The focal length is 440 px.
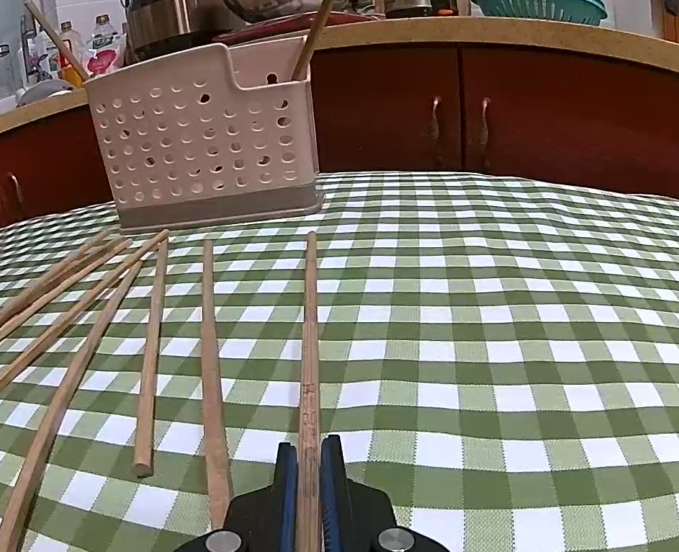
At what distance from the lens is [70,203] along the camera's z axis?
807 mm

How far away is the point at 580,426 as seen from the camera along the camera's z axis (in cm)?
13.3

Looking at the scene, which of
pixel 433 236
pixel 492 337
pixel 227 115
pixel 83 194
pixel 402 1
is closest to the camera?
pixel 492 337

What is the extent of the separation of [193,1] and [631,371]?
1.181 m

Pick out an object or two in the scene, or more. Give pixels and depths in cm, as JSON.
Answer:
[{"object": "tabletop", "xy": [554, 328], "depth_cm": 18.7}, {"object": "holder", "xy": [204, 148], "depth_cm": 32.8}]

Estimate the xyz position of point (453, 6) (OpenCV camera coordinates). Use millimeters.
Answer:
(227, -532, 728)

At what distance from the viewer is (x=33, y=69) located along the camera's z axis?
1.016 meters

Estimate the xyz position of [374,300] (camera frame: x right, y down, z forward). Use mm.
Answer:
(18, 12, 221)

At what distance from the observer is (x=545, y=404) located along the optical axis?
144mm

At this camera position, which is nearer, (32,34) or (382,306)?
(382,306)

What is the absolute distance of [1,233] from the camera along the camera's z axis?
0.498 metres

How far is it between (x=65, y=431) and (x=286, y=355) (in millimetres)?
100

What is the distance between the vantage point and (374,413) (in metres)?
0.148

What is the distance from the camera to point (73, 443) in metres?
0.139

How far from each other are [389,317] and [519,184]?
0.269 metres

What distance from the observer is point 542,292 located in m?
0.218

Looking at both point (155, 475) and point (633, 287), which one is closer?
point (155, 475)

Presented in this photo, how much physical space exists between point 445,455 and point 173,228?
1.002 ft
